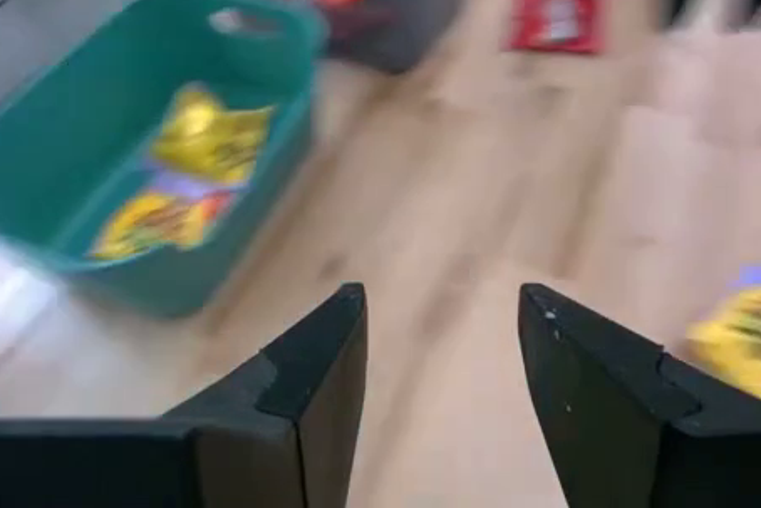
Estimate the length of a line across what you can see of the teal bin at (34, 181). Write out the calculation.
Physical size ~ 15.4 cm
Edge pixels: (49, 71), (280, 193)
Size in pixels = sqrt((280 - 49)**2 + (193 - 71)**2) = 261 px
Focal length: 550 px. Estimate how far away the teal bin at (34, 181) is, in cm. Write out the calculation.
Depth = focal length * physical size / size in pixels = 550 * 15.4 / 261 = 32.5 cm
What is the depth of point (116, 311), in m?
0.31
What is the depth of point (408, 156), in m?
0.36
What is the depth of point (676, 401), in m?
0.06
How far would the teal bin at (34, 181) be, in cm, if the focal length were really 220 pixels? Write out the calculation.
Depth = focal length * physical size / size in pixels = 220 * 15.4 / 261 = 13.0 cm
